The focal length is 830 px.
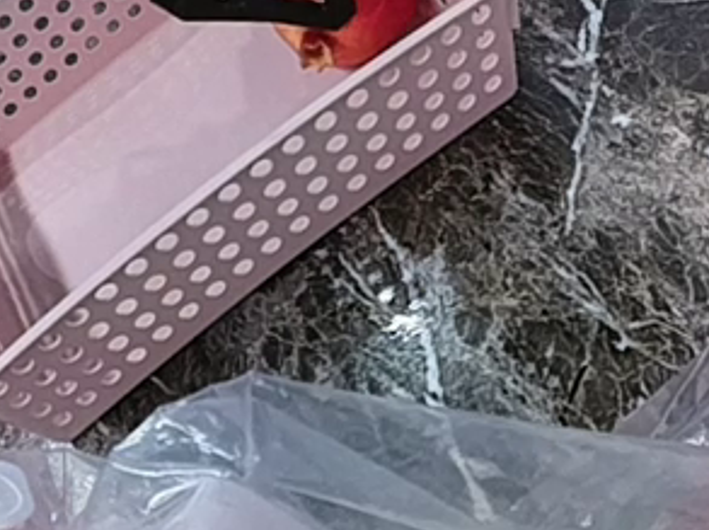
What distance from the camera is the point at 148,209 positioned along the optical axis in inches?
15.95

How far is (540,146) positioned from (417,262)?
76mm

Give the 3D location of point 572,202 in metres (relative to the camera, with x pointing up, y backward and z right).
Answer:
(0.027, -0.343, 0.092)

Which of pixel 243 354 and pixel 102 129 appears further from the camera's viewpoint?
pixel 102 129

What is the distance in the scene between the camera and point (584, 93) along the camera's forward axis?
36.6 cm

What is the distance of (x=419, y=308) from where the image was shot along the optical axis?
0.342 m

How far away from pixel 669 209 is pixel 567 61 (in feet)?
0.306

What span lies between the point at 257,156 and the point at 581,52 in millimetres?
175

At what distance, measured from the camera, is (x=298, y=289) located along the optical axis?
0.362 m

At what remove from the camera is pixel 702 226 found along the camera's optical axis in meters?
0.322

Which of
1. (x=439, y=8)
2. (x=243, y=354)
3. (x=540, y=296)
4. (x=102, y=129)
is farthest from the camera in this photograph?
(x=102, y=129)

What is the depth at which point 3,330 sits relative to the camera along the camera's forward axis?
0.380 metres

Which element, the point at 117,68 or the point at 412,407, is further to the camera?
the point at 117,68

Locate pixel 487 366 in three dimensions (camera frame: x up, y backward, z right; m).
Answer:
(-0.040, -0.322, 0.052)

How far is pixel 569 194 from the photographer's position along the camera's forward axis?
0.345 metres

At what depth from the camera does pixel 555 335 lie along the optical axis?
0.320m

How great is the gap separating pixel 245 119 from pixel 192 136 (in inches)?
1.16

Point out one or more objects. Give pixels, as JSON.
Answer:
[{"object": "zip-top bag", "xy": [456, 487]}]
